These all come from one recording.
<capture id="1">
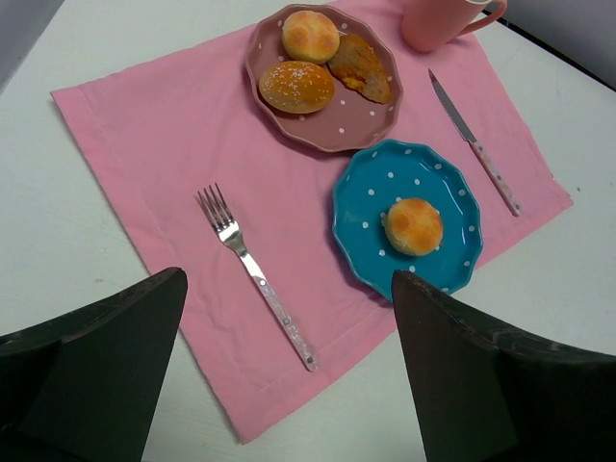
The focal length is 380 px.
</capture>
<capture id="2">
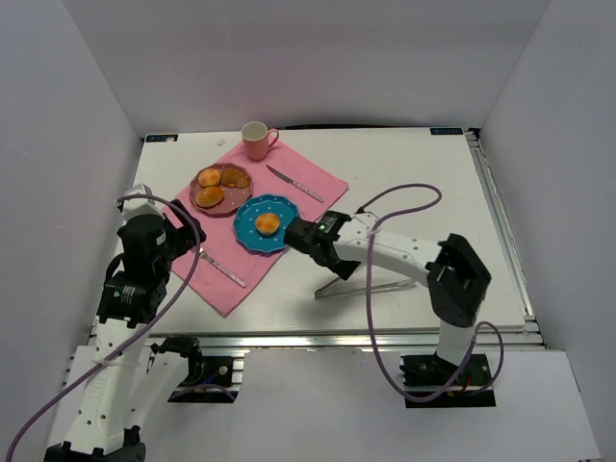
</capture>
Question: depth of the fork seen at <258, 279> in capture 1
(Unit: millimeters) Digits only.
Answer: 387

